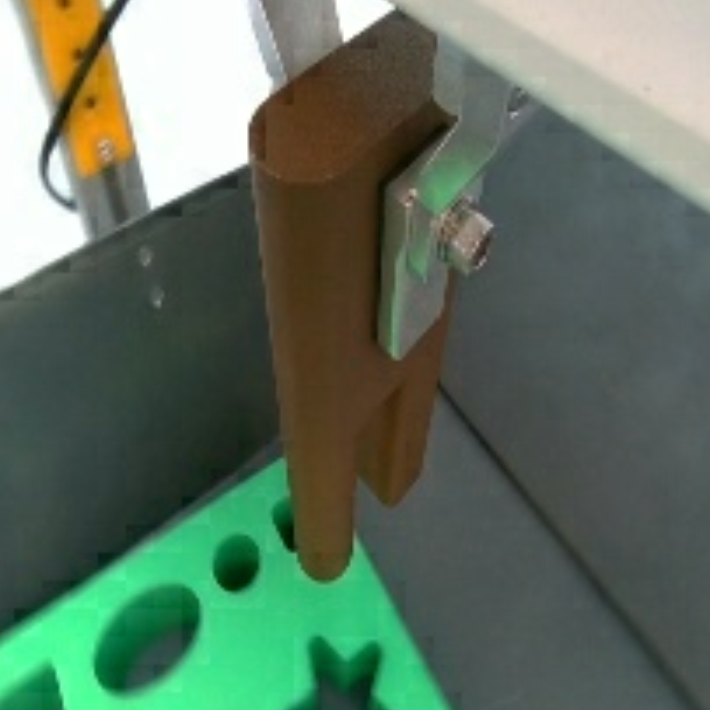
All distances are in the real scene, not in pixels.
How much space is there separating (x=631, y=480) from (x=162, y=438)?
0.971ft

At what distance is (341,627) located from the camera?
282mm

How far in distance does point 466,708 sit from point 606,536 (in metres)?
0.124

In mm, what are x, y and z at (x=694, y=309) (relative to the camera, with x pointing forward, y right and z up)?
(335, 206, 20)

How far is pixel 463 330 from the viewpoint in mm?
418

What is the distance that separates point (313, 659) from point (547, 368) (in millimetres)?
216

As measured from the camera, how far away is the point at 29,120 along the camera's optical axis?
1.873ft

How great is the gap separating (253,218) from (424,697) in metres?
0.219

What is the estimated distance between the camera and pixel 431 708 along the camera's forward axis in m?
0.266

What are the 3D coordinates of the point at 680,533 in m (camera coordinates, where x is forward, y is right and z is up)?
(0.329, 0.196, -0.081)

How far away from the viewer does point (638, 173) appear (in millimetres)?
358

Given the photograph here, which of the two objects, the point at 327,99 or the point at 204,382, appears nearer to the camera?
the point at 327,99

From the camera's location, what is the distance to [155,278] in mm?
302

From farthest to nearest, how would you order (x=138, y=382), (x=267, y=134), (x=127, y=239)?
(x=138, y=382) → (x=127, y=239) → (x=267, y=134)

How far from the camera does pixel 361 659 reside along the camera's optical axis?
11.26 inches

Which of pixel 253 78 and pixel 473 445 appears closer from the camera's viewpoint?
pixel 473 445

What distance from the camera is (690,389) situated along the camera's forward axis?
1.091 feet

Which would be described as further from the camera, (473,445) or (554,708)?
(473,445)

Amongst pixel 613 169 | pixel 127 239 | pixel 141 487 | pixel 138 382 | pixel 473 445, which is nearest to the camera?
pixel 127 239

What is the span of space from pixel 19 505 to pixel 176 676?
0.117 m

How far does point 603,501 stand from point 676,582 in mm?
53

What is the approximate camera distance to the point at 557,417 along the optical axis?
1.228 feet

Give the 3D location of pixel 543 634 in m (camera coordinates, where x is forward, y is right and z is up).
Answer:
(0.339, 0.118, -0.132)
